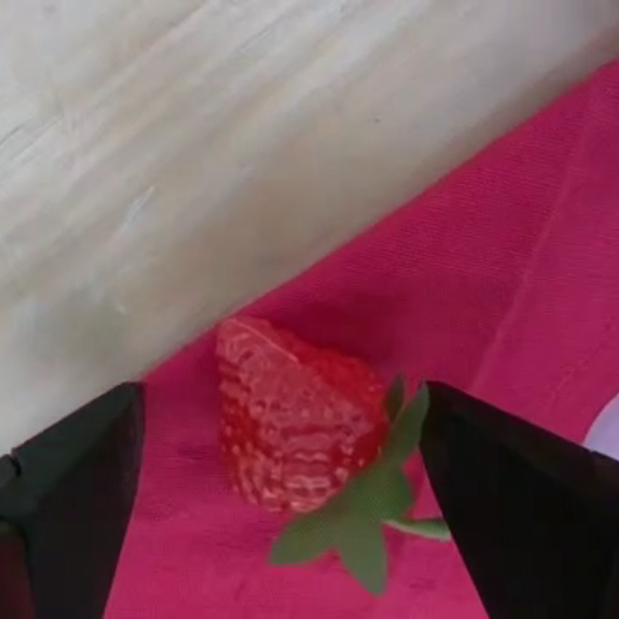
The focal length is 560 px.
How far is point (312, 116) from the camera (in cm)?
10.1
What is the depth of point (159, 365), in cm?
11.1
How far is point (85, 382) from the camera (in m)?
0.113
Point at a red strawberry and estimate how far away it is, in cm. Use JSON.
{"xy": [301, 392], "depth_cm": 9.5}
